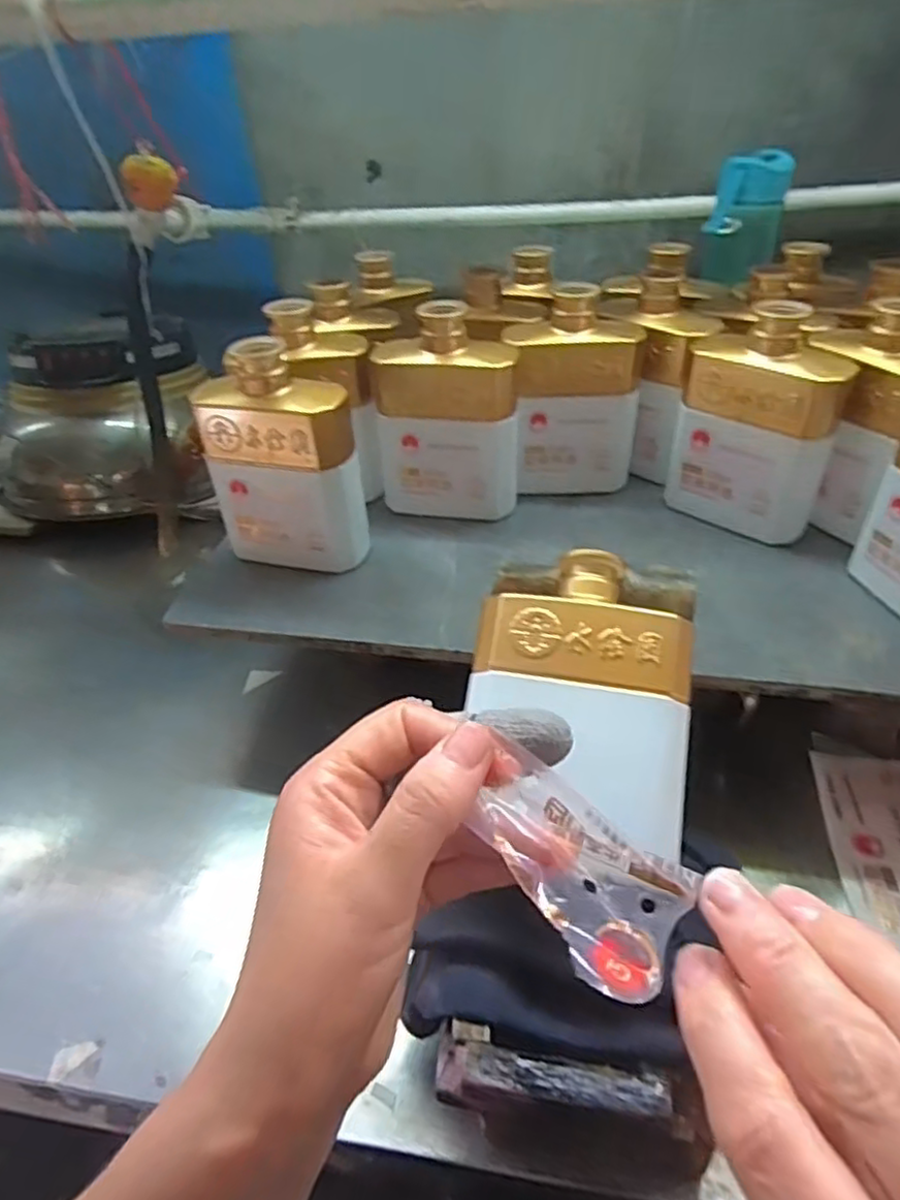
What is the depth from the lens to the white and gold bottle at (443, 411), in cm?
55.8
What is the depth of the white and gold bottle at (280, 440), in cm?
51.2
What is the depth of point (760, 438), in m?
0.513
